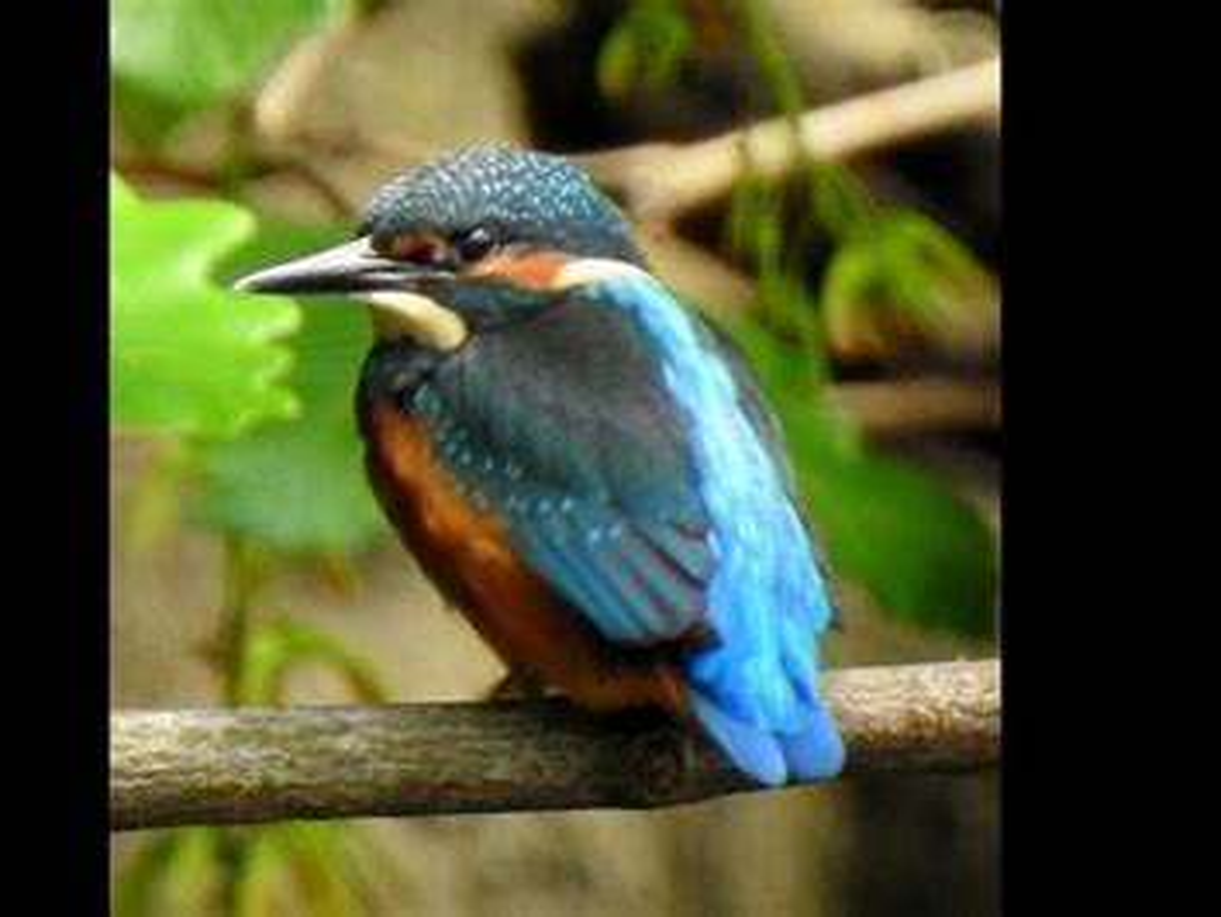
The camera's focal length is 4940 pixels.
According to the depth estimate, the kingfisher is 847 mm from the camera.
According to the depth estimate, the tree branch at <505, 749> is 866 mm from the camera.
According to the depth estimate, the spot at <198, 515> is 892 mm from the camera.
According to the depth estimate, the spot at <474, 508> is 853 mm from the camera.
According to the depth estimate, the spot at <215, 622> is 894 mm from the camera.
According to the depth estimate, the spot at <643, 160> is 894 mm from the camera.
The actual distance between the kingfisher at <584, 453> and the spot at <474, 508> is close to 22 mm.
